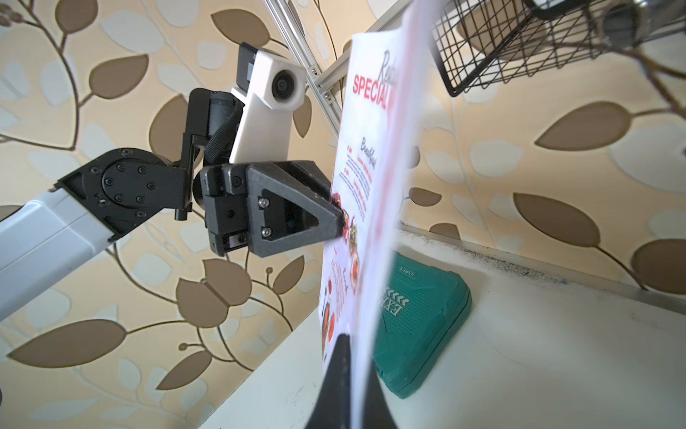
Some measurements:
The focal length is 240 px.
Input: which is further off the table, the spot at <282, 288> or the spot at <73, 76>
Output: The spot at <73, 76>
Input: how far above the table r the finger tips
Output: Approx. 30 centimeters
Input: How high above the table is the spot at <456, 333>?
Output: Approx. 0 centimeters
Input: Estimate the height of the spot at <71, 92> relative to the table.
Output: Approx. 61 centimeters
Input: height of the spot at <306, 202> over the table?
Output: Approx. 33 centimeters
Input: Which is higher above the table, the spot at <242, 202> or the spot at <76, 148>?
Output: The spot at <76, 148>
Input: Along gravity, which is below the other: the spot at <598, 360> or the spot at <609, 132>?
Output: The spot at <598, 360>
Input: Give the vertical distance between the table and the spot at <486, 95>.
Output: Approx. 27 centimeters
